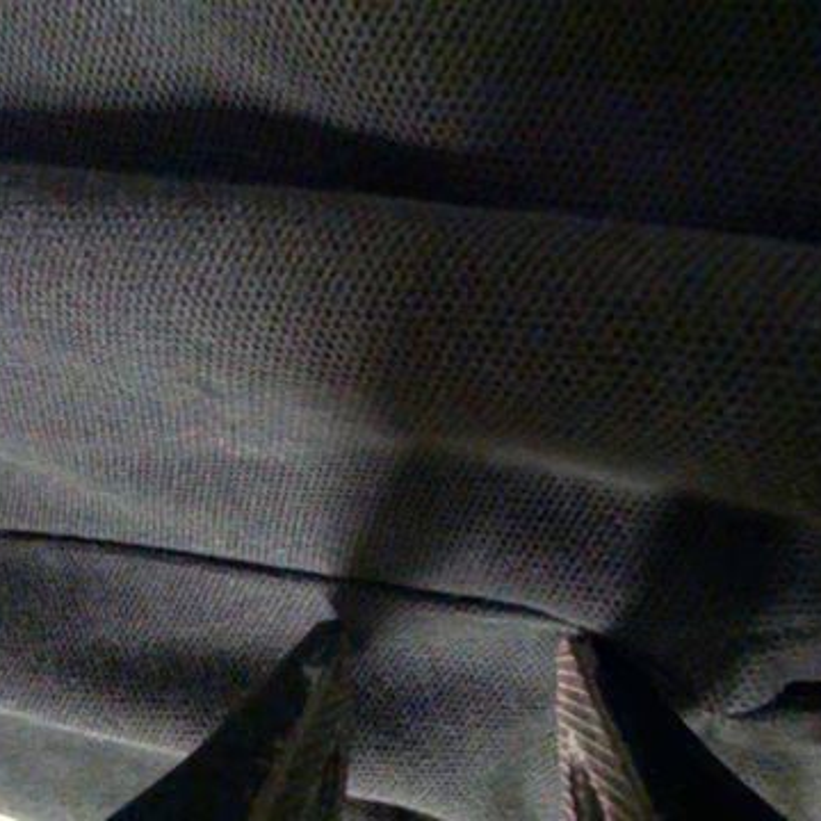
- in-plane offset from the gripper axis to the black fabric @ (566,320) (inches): right 0 and up 2
